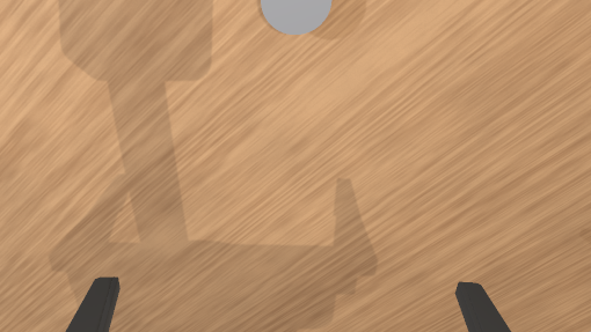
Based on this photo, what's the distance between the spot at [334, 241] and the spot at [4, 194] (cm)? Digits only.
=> 24.0
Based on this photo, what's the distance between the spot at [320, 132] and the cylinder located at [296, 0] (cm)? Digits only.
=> 10.0
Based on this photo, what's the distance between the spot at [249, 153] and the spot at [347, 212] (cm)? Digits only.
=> 8.7
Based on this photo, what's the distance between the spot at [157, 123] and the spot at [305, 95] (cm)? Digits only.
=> 9.7
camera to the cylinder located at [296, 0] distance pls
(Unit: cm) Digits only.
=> 31.0
